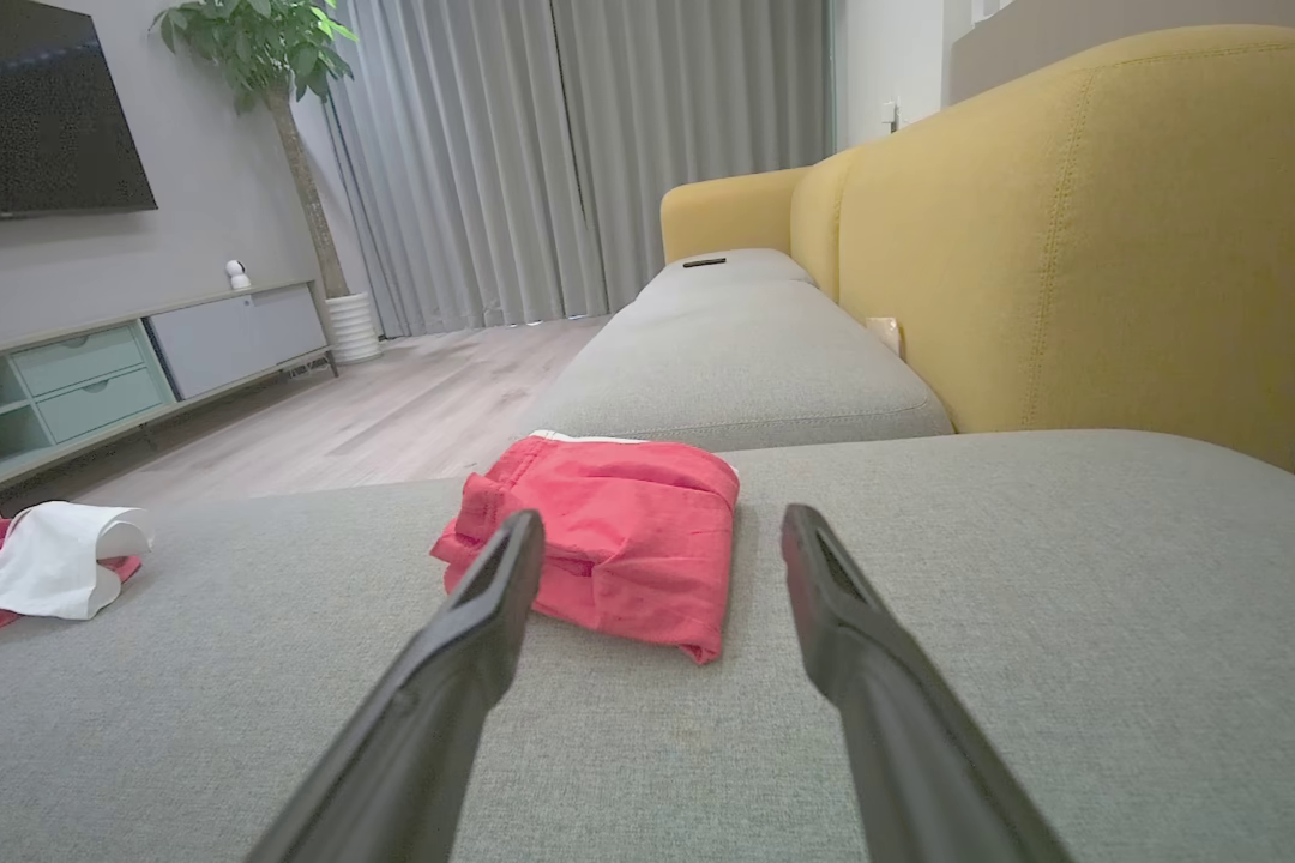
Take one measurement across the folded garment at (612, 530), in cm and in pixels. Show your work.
True size ~ 13.9 cm
Edges: (462, 488), (730, 564)
Size in pixels = sqrt((730 - 462)**2 + (564 - 488)**2) = 279 px
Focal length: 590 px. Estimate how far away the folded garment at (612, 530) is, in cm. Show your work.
Depth = focal length * true size / size in pixels = 590 * 13.9 / 279 = 29.4 cm
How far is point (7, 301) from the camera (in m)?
1.925
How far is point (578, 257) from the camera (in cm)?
381.2
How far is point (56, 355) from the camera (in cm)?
177.9
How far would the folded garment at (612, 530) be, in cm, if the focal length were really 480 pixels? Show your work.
Depth = focal length * true size / size in pixels = 480 * 13.9 / 279 = 23.9 cm
